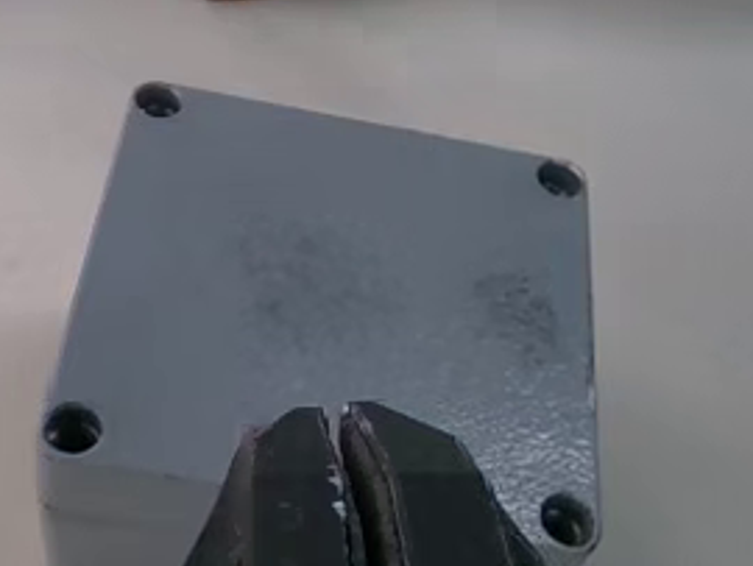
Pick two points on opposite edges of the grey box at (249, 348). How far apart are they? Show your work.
Actual size: about 7.9 cm
Edges: (60, 355), (590, 336)
Apparent size = sqrt((590 - 60)^2 + (355 - 336)^2) = 530 px
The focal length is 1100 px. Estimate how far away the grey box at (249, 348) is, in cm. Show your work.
Depth = focal length * actual size / apparent size = 1100 * 7.9 / 530 = 16.4 cm
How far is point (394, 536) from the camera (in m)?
0.072
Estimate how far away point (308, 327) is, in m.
0.158
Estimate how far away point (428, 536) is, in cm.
7.1
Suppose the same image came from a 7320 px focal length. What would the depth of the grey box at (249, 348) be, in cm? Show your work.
Depth = focal length * actual size / apparent size = 7320 * 7.9 / 530 = 109.1 cm
